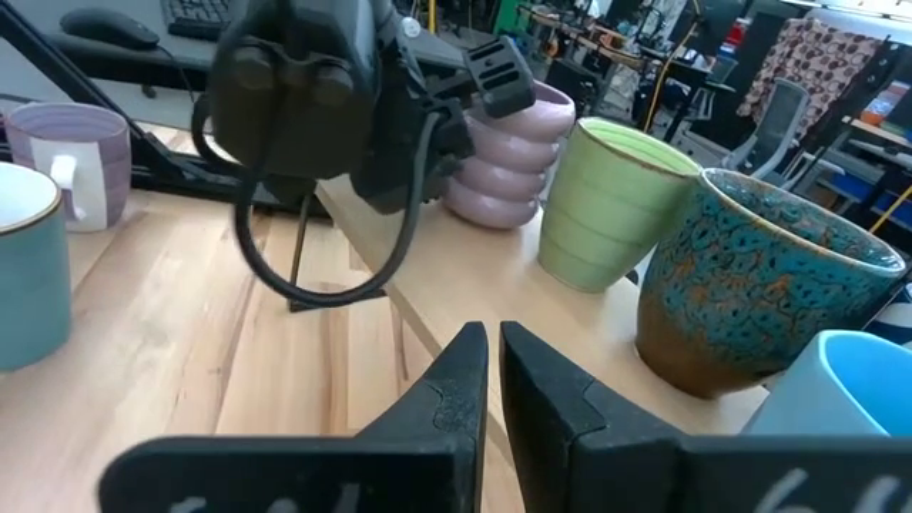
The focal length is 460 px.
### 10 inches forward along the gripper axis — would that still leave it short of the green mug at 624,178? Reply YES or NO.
NO.

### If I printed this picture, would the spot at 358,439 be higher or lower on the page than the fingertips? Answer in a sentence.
The spot at 358,439 is lower in the picture.

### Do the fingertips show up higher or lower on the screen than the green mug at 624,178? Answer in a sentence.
The fingertips are lower in the camera image.

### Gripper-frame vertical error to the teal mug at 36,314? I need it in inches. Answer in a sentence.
You'd move 3.5 inches down.

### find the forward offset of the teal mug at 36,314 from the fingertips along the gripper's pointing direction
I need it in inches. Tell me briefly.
Approx. 7.1 inches.

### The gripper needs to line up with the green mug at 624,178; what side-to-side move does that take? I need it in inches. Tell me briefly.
3.6 inches right or so.

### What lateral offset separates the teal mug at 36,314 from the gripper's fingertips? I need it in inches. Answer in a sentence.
It's 11.5 inches left.

